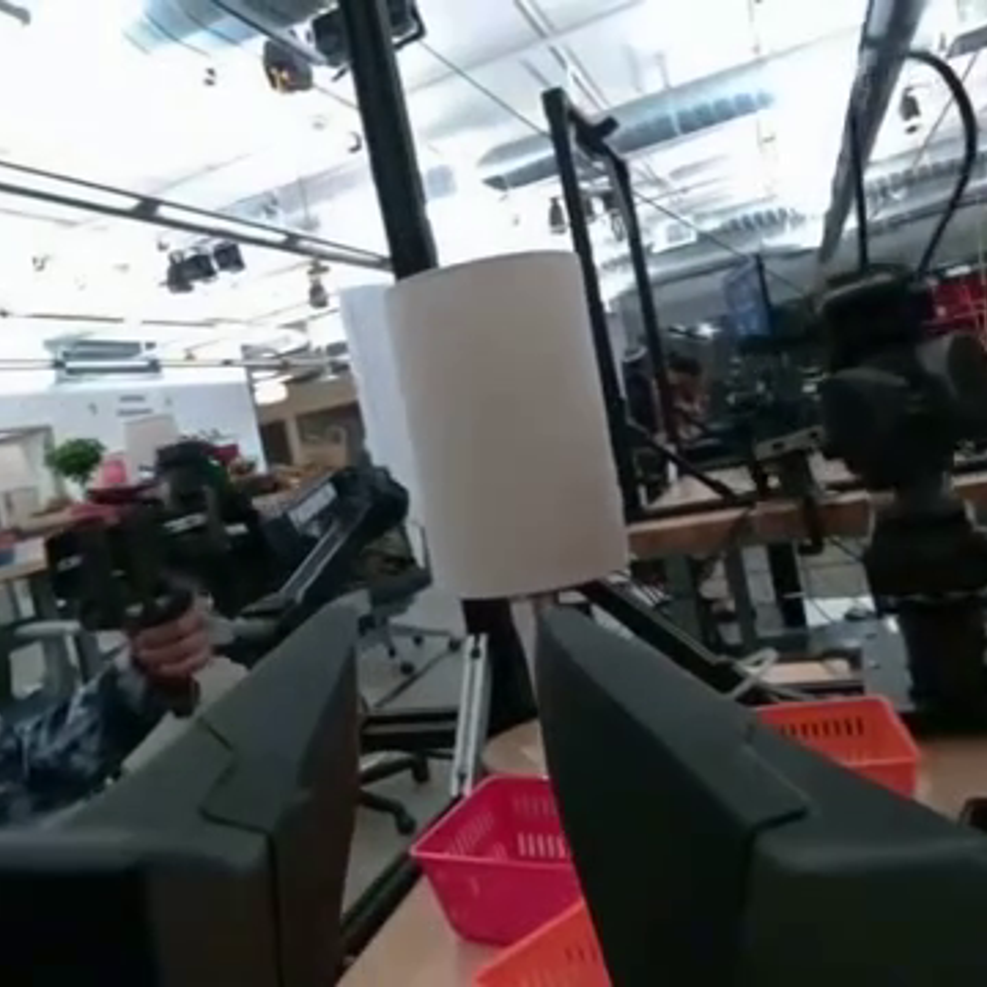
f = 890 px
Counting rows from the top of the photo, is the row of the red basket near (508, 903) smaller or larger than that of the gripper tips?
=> larger
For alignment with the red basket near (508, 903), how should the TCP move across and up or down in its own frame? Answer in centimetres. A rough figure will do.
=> right: 6 cm and down: 33 cm
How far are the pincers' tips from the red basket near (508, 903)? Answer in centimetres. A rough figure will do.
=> 44 cm
